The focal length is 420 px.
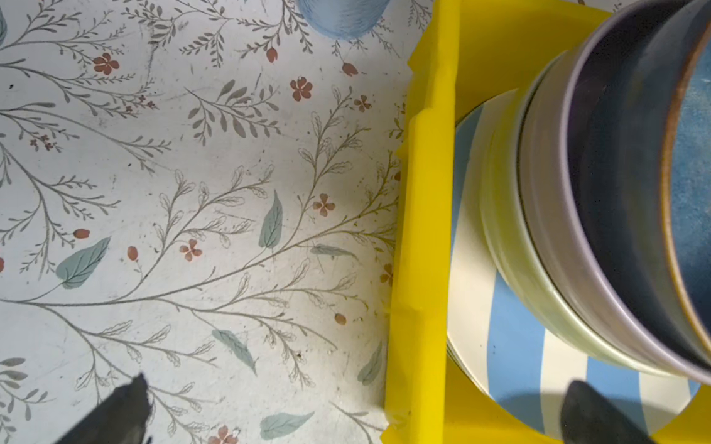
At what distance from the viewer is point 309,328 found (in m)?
0.274

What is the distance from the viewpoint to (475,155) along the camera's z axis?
0.848 feet

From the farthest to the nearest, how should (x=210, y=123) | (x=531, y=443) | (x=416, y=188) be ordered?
1. (x=210, y=123)
2. (x=531, y=443)
3. (x=416, y=188)

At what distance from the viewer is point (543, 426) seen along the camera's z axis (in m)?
0.243

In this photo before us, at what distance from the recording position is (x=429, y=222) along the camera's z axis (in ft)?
0.638

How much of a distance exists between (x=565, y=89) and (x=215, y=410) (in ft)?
0.786

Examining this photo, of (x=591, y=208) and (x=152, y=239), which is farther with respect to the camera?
(x=152, y=239)

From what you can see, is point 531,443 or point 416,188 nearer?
point 416,188

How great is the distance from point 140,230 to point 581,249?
0.774 ft

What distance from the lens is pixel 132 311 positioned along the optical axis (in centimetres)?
25.4

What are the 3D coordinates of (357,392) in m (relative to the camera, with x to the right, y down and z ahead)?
(0.001, 0.096, 0.276)

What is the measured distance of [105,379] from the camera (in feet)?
0.810

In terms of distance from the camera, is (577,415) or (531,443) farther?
(531,443)

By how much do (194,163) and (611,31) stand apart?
23.6 cm

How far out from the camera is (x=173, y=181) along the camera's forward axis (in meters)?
0.266

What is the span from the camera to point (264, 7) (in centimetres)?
29.3

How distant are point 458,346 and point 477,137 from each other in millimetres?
115

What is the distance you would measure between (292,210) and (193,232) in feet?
0.206

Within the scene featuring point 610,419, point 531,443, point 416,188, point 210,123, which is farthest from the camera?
point 210,123

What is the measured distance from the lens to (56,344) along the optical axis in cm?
24.3

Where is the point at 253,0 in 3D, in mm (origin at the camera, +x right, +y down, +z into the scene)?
(-75, -152, 292)

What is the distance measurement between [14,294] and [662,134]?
1.027ft

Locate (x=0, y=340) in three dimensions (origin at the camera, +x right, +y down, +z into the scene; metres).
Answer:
(-0.193, 0.058, 0.238)
